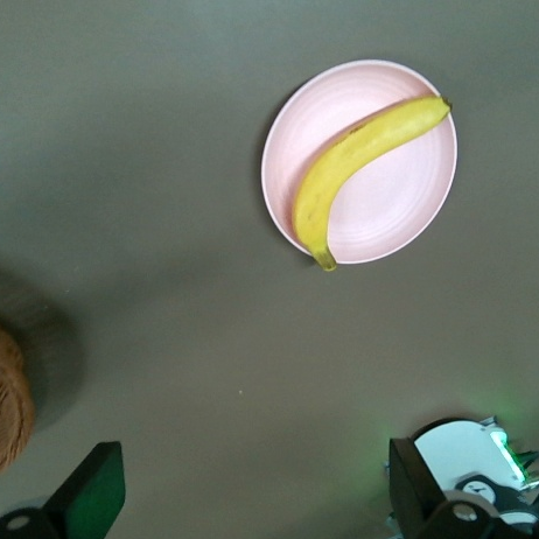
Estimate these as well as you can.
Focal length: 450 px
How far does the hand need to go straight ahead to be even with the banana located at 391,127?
approximately 10.3 in
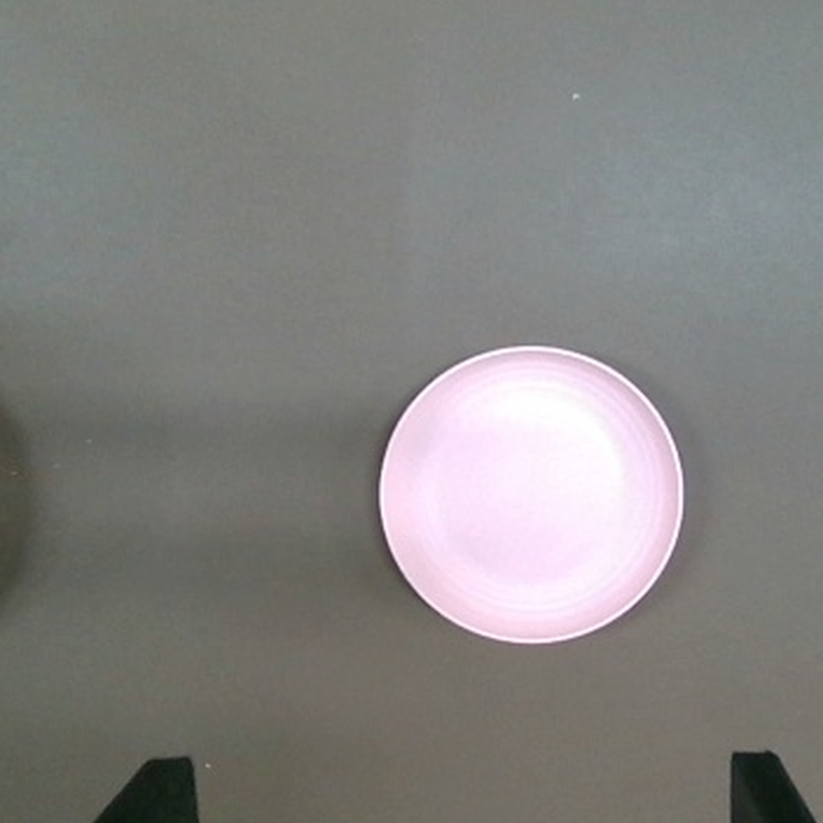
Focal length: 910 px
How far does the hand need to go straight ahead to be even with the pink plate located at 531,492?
approximately 17.2 in
